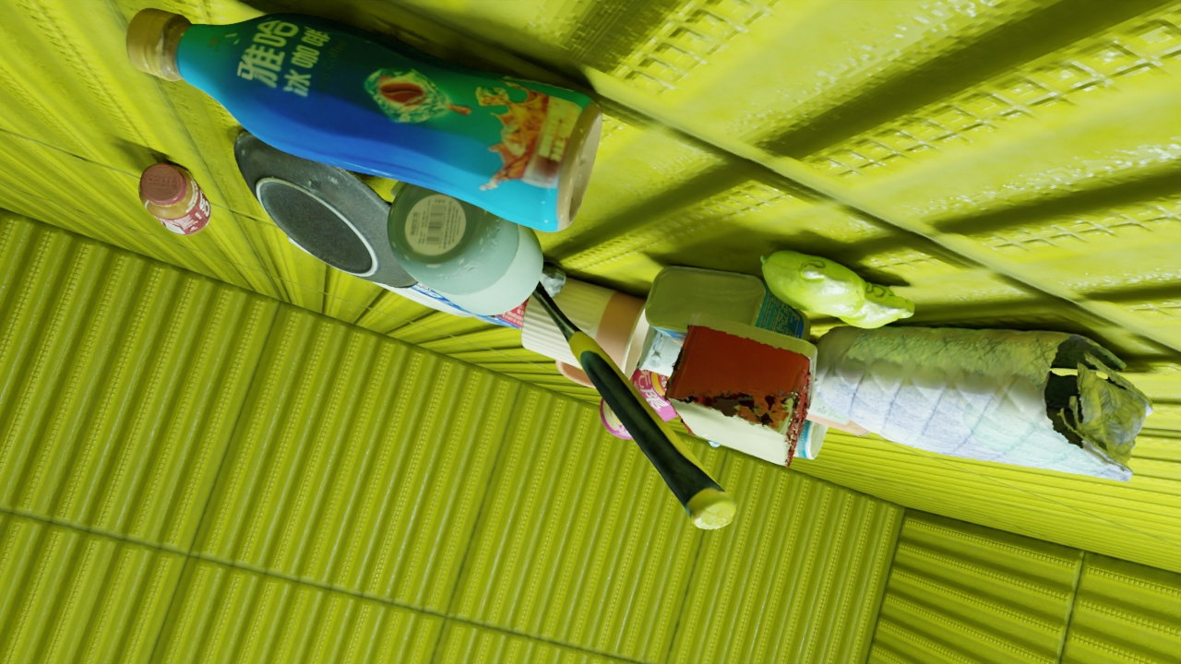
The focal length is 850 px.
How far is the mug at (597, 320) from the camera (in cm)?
82.3
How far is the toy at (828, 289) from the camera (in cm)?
52.7
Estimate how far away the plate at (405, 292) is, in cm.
94.3
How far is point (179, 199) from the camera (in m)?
0.888
